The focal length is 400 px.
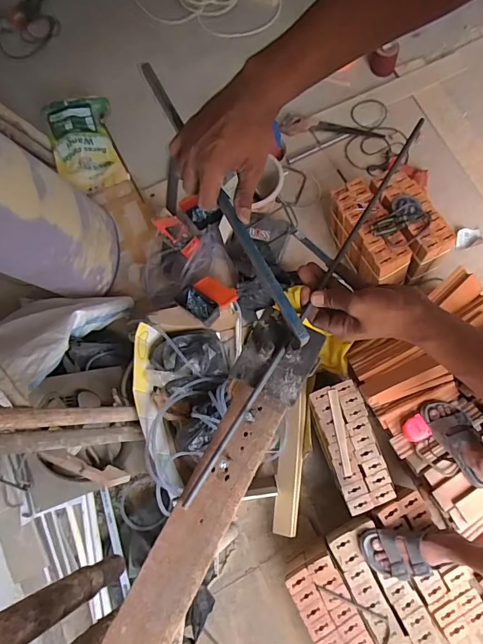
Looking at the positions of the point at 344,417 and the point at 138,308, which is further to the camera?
the point at 138,308

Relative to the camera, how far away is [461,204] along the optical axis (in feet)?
4.899

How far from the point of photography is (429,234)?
124.0 centimetres

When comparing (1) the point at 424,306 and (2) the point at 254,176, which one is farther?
(2) the point at 254,176

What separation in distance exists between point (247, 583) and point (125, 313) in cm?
95.8

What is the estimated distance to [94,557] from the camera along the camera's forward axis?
1.200 meters

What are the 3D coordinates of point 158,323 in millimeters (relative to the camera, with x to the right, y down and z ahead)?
(-245, 11, 1325)

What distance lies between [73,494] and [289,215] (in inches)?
44.70

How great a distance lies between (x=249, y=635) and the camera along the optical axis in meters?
1.141

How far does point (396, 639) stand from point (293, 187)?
151.4 cm

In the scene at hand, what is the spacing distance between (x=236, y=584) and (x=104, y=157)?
1.607m

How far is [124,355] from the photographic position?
4.571 ft

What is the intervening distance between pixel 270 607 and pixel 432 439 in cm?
69.2

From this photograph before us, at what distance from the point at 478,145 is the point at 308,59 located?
1608 millimetres

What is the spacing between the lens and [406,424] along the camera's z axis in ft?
3.492

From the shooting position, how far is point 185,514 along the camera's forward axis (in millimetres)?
408

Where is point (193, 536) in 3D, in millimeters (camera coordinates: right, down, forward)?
(-43, 213, 397)

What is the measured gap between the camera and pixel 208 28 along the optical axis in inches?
77.45

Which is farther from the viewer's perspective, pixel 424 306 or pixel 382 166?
pixel 382 166

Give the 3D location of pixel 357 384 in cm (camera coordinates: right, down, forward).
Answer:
(34.2, 18.0, 110.9)

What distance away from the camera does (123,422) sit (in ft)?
3.851

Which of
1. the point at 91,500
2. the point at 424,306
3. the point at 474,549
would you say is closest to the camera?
the point at 424,306

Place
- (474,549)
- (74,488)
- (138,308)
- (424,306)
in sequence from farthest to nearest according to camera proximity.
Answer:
(138,308) → (74,488) → (474,549) → (424,306)
